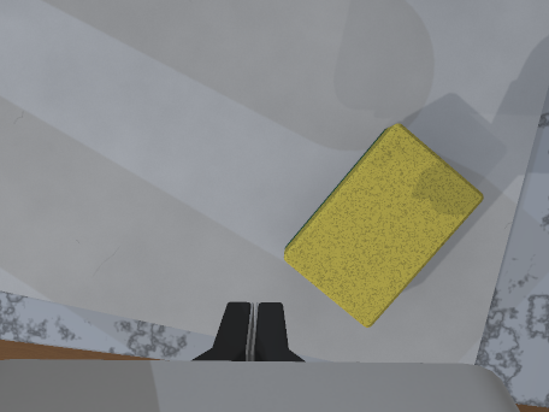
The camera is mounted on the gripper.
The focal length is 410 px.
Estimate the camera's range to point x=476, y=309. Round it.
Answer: 23cm
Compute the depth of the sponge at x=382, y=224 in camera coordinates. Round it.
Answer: 20cm
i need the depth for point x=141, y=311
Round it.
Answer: 24cm
